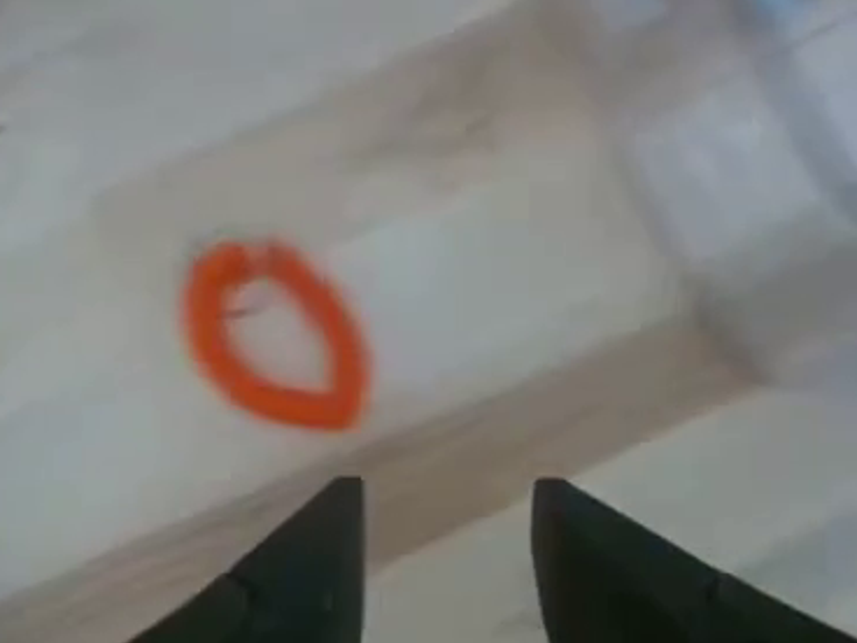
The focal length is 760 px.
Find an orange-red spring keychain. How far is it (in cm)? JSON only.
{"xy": [231, 264], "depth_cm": 22.2}
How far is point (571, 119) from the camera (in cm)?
22.5
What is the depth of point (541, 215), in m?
0.22
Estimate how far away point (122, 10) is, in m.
0.23
